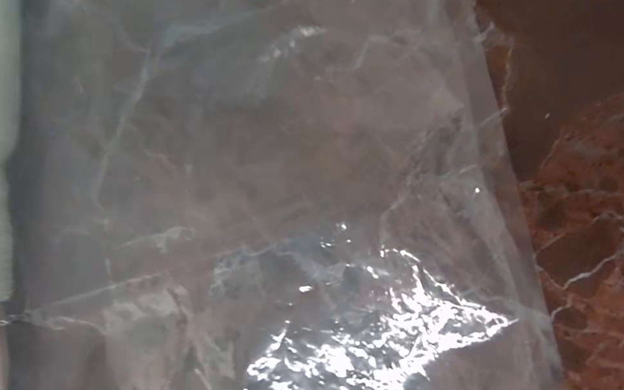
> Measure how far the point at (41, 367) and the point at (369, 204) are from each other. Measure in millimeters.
223 millimeters
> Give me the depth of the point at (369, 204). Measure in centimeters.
17.7 centimeters
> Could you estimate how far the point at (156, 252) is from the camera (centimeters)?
23.6 centimeters
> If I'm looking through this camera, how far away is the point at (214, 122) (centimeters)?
22.1 centimeters
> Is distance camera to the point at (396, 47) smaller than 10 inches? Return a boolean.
true
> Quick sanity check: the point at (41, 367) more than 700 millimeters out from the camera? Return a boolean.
false
